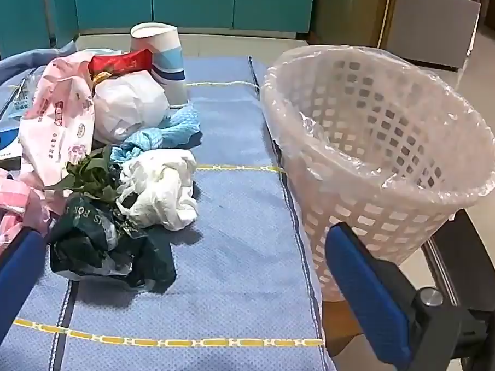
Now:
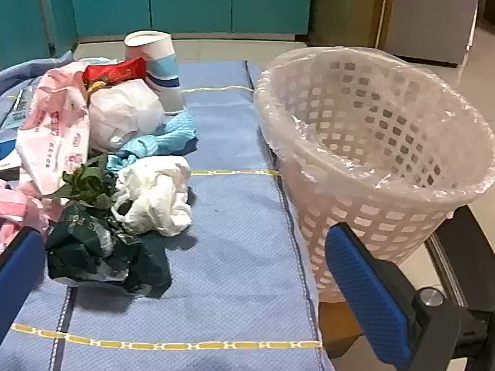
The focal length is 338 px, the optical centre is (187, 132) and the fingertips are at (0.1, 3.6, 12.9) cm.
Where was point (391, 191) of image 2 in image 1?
[397, 191]
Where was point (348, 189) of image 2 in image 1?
[353, 188]
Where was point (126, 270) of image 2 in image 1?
[129, 265]
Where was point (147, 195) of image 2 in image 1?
[153, 189]
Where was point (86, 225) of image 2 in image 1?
[92, 218]
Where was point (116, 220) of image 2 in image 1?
[121, 213]
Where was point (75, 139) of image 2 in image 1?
[79, 129]
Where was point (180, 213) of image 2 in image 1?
[186, 207]
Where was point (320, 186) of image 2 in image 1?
[325, 184]
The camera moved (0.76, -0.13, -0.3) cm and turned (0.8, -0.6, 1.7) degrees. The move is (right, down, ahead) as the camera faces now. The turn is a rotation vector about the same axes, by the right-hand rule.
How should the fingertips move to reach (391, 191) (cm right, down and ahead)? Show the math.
In image 1: (397, 191)
Lens distortion: too large to triangulate
Depth by eye ≈ 20.1 cm
Right of the camera ≈ 14.3 cm
Down from the camera ≈ 4.1 cm
Offset = (right, down, depth) - fingertips = (14.3, 4.1, 20.1) - (0.1, 3.6, 12.9) = (14.2, 0.5, 7.2) cm
Would closing now pinch that exact spot? no
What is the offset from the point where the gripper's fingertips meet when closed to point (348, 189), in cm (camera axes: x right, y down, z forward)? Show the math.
In image 1: (353, 188)
Lens distortion: too large to triangulate
Depth by eye ≈ 22.0 cm
Right of the camera ≈ 11.5 cm
Down from the camera ≈ 4.1 cm
Offset = (right, down, depth) - fingertips = (11.5, 4.1, 22.0) - (0.1, 3.6, 12.9) = (11.4, 0.5, 9.1) cm
Would closing now pinch that exact spot? no
